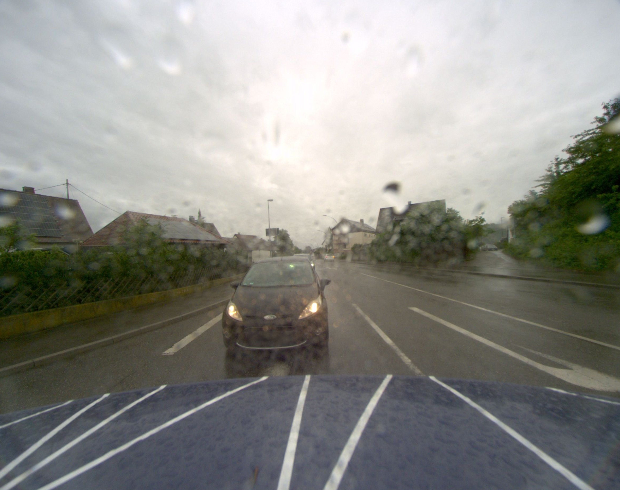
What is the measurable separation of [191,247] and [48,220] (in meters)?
16.3

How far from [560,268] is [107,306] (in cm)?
1938

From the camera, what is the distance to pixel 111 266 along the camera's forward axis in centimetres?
641

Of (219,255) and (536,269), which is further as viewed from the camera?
(536,269)

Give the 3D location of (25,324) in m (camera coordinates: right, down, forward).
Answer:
(-5.91, 1.66, 4.91)

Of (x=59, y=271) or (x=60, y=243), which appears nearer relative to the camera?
(x=59, y=271)

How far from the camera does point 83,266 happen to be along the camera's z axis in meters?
6.00

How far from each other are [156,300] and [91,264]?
2.07 m

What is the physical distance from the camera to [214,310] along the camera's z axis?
7094 millimetres

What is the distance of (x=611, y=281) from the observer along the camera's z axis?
1026 centimetres

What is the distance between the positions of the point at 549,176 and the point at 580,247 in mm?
5172

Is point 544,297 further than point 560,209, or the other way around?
point 560,209

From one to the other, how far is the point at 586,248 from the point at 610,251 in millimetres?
1673

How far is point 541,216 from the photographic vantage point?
22558 mm

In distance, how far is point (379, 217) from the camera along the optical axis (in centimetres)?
4175

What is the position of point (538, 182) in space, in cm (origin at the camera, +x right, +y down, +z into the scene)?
(1722, -467, 1849)

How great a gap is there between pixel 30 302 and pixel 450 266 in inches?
852

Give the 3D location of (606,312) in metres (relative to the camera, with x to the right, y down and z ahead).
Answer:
(7.06, 1.62, 5.72)

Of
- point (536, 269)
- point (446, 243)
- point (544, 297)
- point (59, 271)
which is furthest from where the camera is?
point (446, 243)

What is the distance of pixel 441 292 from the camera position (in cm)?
894

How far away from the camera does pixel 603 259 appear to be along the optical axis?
10498 millimetres

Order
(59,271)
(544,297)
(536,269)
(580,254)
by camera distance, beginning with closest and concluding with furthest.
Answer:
(59,271) → (544,297) → (580,254) → (536,269)

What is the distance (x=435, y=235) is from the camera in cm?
2015
